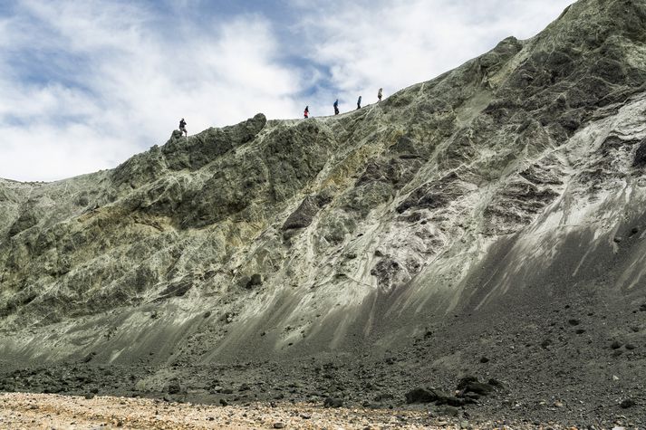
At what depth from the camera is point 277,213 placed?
1827 inches

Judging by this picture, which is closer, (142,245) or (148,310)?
(148,310)

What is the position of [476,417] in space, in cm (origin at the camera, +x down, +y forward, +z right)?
(611, 1478, 461)

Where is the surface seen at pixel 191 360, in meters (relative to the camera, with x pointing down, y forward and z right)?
(9.09, 30.61, -8.19)

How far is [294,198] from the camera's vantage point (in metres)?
47.3

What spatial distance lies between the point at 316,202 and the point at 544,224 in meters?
20.4

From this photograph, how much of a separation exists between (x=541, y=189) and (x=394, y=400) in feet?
69.1

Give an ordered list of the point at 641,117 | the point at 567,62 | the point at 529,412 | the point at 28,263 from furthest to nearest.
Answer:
the point at 28,263
the point at 567,62
the point at 641,117
the point at 529,412

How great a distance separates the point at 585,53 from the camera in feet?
134

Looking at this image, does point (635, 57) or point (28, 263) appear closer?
point (635, 57)

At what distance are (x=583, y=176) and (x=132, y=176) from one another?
148 ft

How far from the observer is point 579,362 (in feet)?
56.0

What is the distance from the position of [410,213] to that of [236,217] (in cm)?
1788

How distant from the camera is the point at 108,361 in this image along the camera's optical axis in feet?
110

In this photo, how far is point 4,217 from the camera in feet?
201

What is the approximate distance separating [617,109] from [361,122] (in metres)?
24.0

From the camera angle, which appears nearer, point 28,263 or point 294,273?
point 294,273

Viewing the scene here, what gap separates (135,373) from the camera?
1162 inches

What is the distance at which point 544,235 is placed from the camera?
2891cm

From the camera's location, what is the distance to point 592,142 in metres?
34.5

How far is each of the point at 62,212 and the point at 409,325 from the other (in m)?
46.0

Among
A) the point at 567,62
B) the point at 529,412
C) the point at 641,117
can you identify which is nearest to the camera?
the point at 529,412

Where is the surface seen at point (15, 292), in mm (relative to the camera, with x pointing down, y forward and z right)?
(7538, 47500, -29714)
